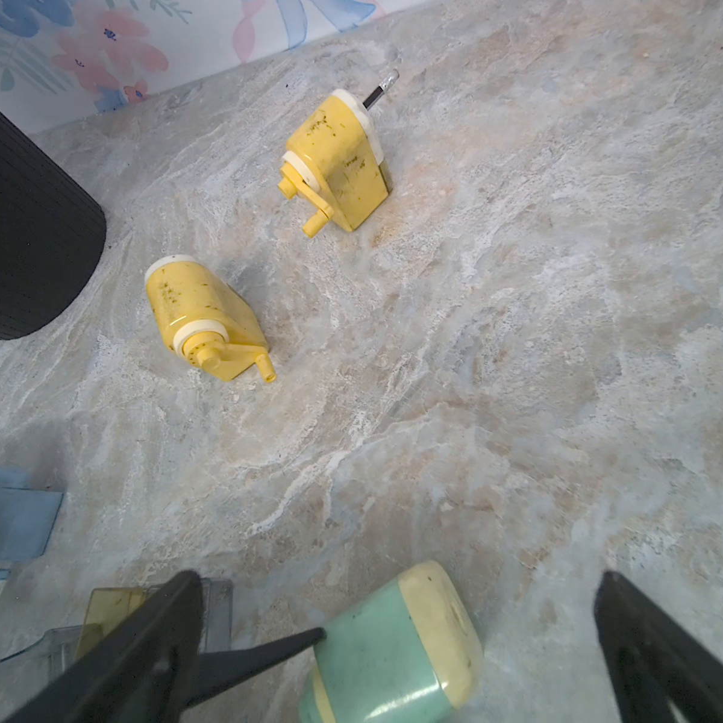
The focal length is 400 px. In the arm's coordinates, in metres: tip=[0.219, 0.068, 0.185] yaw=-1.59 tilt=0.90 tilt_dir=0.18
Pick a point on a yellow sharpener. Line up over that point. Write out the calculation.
Yellow sharpener: at (208, 325)
Where the gripper would land: (475, 568)
Gap right in the picture ≈ -0.167 m
Gap up in the picture ≈ 0.141 m
Picture right, in the arm's axes = (cos(yaw), sin(yaw)) = (cos(-1.59), sin(-1.59)) = (-0.019, -1.000)
Picture up, in the arm's axes = (-sin(yaw), cos(yaw)) = (1.000, -0.019)
Move = gap right * picture right + gap up * picture up = -0.167 * (-0.019, -1.000) + 0.141 * (1.000, -0.019) = (0.144, 0.164) m
Target = tip + move = (0.219, 0.068) + (0.144, 0.164) = (0.363, 0.232) m
Length of the move = sqrt(0.144^2 + 0.164^2) = 0.218 m
Already lined up (within 0.02 m)? 0.218 >= 0.02, so no
